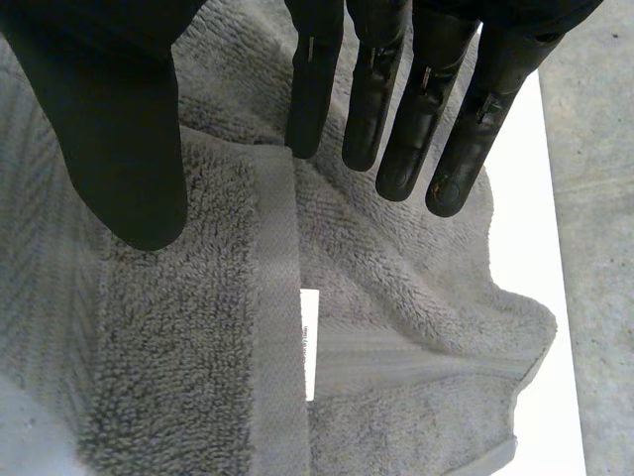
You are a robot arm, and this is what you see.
[INFO] the spot at pixel (x=579, y=272) depth estimate: 50.9 cm.
[INFO] the spot at pixel (x=559, y=50) vs the spot at pixel (x=580, y=418) closest: The spot at pixel (x=580, y=418).
[INFO] camera-to-spot at pixel (x=610, y=424) distance: 45.2 cm.
[INFO] the spot at pixel (x=574, y=404) / the spot at pixel (x=580, y=418) distance: 2.5 cm.
